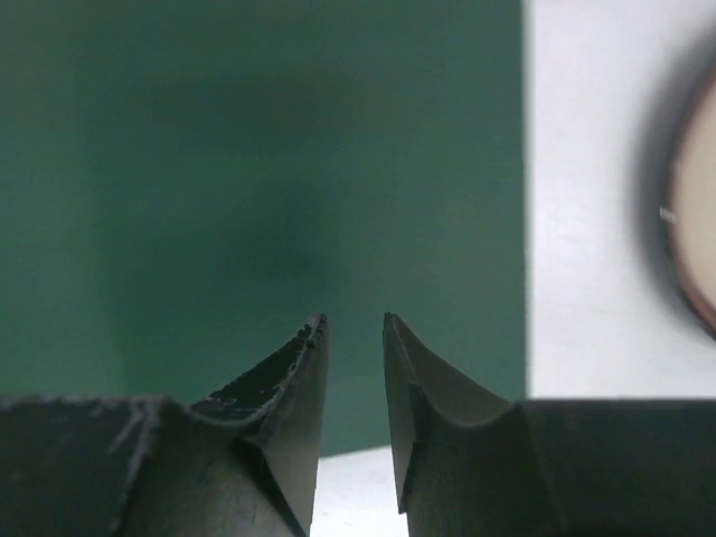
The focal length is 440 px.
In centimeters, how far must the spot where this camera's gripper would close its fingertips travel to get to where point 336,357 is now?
9.1

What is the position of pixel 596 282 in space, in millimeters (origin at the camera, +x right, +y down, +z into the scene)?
(133, 6, 242)

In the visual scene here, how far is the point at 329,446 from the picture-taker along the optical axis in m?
0.244

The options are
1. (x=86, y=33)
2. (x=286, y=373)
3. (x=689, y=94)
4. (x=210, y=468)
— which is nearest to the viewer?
(x=210, y=468)

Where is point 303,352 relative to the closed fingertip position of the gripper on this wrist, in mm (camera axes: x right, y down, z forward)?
(-12, 2, -45)

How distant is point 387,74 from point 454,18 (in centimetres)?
4.3

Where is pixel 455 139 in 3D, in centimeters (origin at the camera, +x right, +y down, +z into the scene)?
(4.9, -6.7, 22.2)

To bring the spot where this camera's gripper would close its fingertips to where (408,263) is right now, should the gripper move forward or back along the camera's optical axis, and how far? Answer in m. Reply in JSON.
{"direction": "forward", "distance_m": 0.081}

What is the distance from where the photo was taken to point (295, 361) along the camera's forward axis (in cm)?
9.9

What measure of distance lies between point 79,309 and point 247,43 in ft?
0.510

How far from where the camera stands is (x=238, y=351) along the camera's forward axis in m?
0.229

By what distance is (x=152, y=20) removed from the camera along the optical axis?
19.9 cm

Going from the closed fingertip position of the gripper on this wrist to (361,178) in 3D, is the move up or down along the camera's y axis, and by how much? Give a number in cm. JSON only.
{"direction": "up", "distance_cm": 6.5}

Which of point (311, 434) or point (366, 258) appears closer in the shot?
point (311, 434)

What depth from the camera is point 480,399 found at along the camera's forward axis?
0.077 m

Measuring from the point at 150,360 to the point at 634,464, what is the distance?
0.772 ft

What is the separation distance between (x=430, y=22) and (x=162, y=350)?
21.3 centimetres

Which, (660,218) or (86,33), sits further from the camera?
(660,218)

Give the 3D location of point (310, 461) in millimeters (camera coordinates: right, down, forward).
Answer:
(-11, 43, 97)

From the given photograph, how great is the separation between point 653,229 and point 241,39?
9.41 inches

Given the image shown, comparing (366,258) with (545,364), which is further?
(545,364)

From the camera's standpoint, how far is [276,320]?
228 millimetres

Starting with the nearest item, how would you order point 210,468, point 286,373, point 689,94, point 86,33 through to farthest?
1. point 210,468
2. point 286,373
3. point 86,33
4. point 689,94

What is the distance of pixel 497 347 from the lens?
0.244m

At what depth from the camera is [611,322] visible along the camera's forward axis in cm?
24.7

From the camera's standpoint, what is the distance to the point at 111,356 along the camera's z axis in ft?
0.732

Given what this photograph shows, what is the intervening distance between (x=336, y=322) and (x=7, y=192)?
0.561 ft
